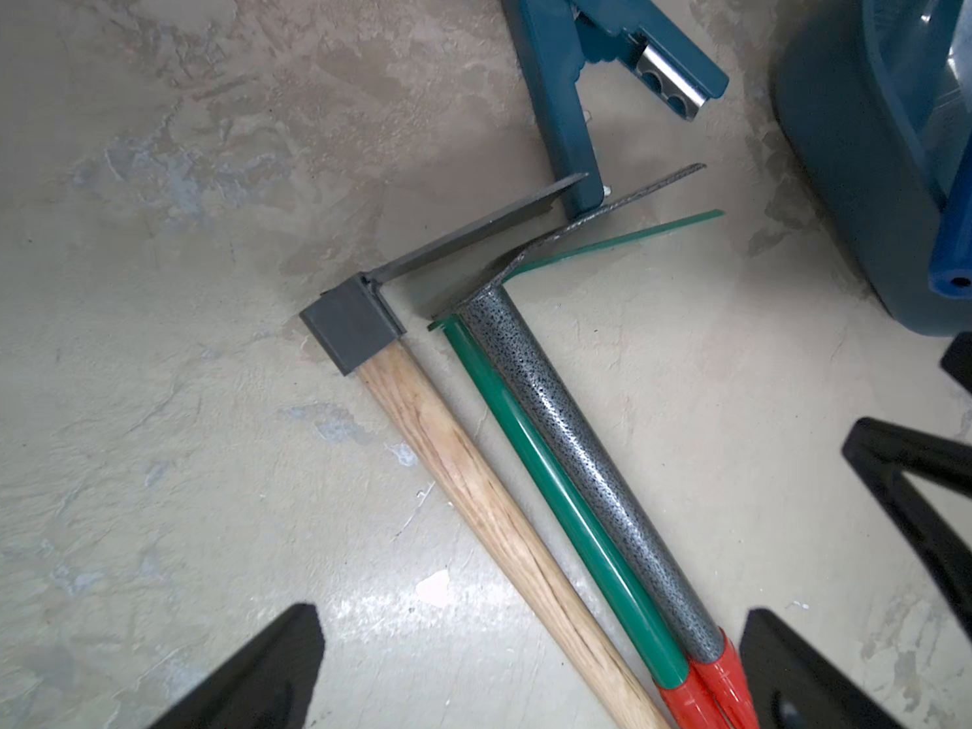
The separation between the fingertips and the speckled grey metal small hoe located at (597, 475) measures 10.8 cm.
